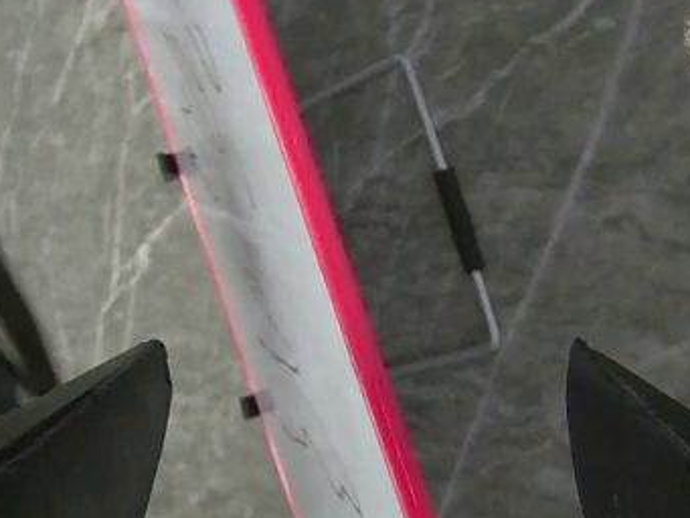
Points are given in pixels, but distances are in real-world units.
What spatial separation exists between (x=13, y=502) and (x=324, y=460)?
185 mm

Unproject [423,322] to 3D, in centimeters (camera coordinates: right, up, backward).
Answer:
(4.1, -3.3, -41.0)

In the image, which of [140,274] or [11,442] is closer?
[11,442]

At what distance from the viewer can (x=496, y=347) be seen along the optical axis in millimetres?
386

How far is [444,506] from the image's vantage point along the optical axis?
1.388 ft

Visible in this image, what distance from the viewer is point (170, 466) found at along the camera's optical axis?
561 mm

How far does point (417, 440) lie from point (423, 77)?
19.0 cm

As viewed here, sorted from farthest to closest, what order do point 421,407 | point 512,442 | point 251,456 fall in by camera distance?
point 251,456 > point 421,407 > point 512,442

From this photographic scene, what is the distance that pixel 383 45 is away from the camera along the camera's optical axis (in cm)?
39.6

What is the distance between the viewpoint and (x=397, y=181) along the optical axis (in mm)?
405

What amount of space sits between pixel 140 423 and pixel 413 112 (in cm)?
28.5

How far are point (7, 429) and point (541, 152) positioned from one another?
11.56 inches

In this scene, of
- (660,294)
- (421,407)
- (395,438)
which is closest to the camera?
(395,438)

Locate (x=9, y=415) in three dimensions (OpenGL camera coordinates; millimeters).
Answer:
(-44, -21, -107)

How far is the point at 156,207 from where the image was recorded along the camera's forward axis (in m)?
0.520

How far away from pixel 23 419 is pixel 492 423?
0.320m

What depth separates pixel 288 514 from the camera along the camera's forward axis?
0.498m

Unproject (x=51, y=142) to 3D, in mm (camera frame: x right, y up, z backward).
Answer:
(-208, 83, -578)

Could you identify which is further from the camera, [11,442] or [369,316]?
[369,316]

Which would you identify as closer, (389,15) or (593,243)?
(593,243)

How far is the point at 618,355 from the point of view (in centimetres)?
34.9

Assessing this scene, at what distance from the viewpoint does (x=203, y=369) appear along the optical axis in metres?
0.522

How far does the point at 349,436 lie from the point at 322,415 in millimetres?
34
